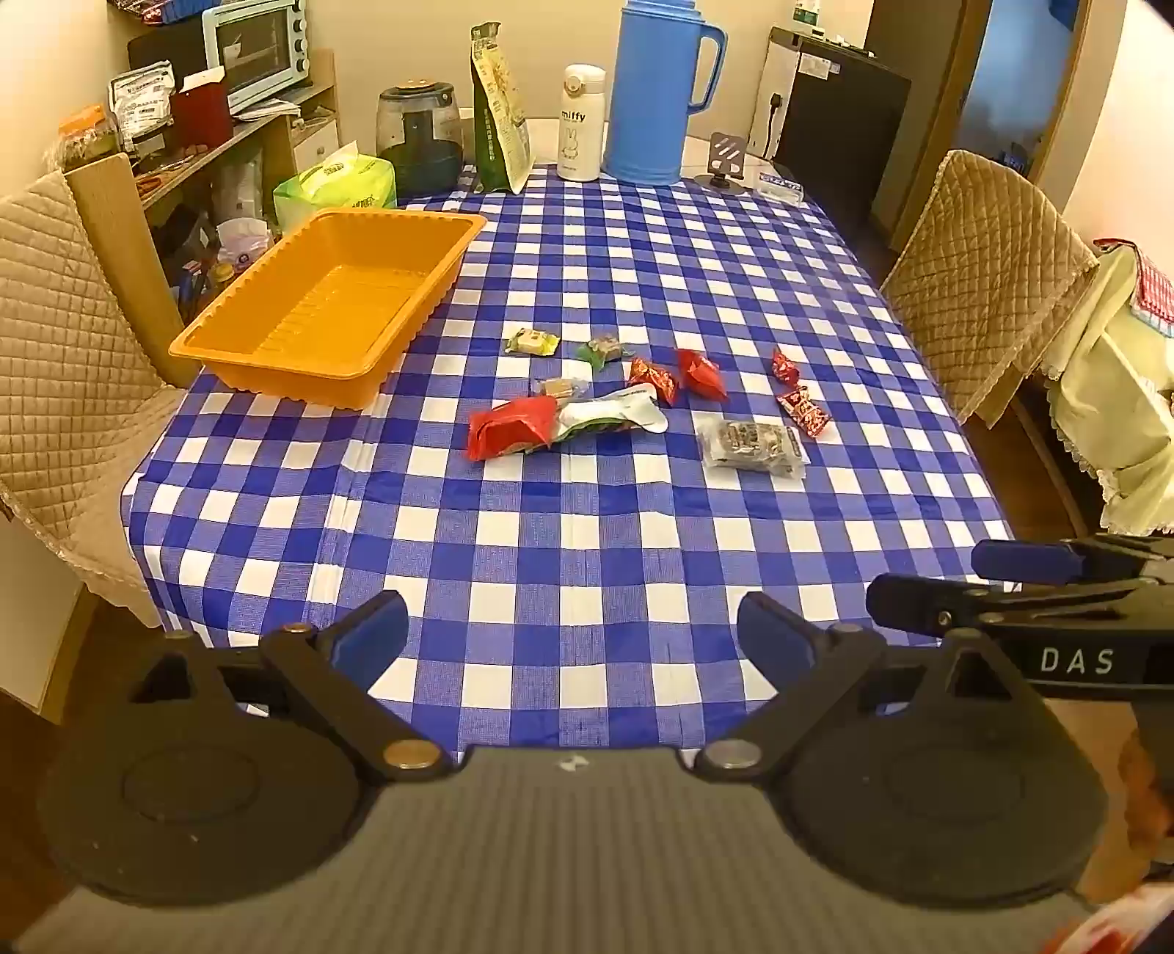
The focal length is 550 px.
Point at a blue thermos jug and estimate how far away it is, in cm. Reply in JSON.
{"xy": [660, 88], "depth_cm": 66.5}
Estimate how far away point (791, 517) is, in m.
0.389
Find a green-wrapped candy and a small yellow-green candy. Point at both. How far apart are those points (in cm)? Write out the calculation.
Green-wrapped candy: pixel (602, 351), depth ≈ 47.2 cm
Small yellow-green candy: pixel (533, 340), depth ≈ 47.8 cm
Difference in the image plane ≈ 6.2 cm
Depth difference = 47.8 − 47.2 = 0.6 cm
Distance = √(difference in the image plane² + depth difference²) = √(6.2² + 0.6²) = 6.2 cm
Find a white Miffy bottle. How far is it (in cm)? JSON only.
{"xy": [580, 122], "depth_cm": 68.4}
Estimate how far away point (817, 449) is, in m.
0.438
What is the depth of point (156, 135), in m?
0.731
